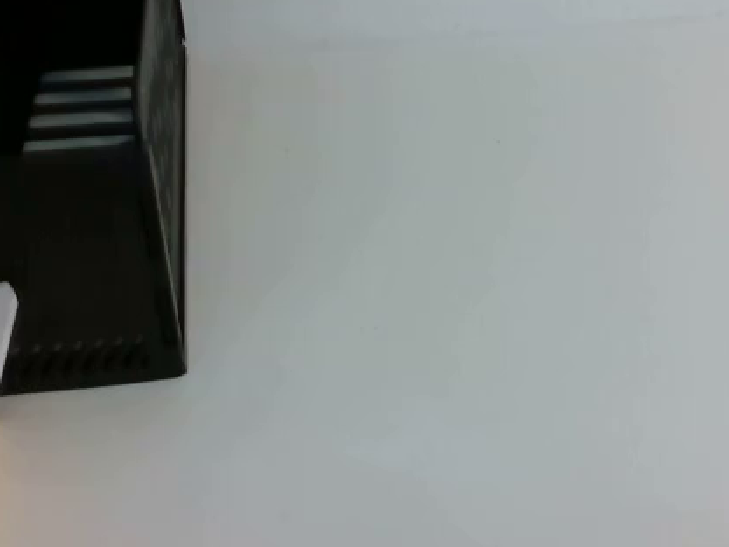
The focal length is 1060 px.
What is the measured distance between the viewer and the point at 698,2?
1.988 ft

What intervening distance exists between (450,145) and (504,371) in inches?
6.17

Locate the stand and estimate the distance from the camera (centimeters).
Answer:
(86, 170), 31.7 centimeters

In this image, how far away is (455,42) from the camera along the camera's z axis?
23.06 inches

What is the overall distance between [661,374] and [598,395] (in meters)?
0.03

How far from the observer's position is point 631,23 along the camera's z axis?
601mm

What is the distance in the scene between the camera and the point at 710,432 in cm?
34.8

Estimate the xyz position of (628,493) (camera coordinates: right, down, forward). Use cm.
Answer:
(8.2, 6.8, 32.7)

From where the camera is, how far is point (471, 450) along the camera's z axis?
343mm

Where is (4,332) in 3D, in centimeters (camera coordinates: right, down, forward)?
(-10.9, 1.8, 32.0)

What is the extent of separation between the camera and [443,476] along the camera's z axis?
33.4cm

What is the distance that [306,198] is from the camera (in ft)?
1.53

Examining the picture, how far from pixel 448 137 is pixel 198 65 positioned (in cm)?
14.8

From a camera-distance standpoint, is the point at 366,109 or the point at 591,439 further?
the point at 366,109

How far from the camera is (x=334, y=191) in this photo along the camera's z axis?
470 millimetres

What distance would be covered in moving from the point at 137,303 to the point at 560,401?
14.6 cm

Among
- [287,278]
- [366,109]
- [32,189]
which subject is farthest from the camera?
[366,109]
